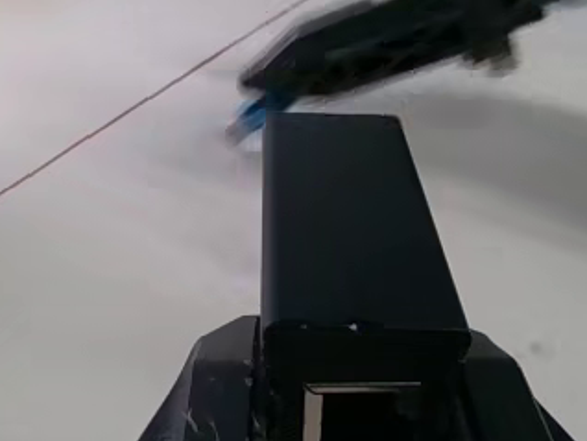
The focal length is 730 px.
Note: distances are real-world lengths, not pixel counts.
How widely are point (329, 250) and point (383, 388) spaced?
1.8 cm

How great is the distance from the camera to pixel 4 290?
7.78 inches

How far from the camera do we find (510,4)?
0.692ft

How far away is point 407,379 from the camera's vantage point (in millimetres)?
75

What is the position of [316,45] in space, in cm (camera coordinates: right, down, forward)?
(0.7, -5.5, 23.3)

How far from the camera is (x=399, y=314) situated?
75 millimetres

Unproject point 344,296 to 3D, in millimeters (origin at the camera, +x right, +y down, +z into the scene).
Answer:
(5, 8, 77)

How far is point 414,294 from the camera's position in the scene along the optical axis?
0.078 metres

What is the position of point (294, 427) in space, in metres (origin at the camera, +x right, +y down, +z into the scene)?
(0.000, 0.022, 0.077)

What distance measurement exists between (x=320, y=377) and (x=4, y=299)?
145 millimetres

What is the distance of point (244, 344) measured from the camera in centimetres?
8.2

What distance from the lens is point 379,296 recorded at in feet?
0.254

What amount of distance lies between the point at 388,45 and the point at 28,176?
124mm

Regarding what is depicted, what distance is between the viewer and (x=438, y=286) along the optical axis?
0.079 m

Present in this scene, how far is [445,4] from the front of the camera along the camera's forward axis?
21.7cm
